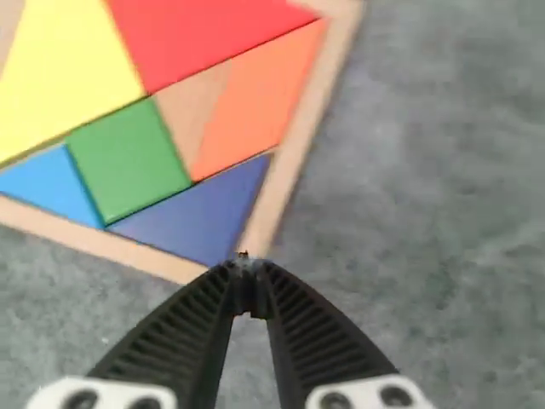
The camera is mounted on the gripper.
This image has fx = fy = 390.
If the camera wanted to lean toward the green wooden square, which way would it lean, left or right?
Left
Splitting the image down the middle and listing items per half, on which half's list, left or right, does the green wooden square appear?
Left
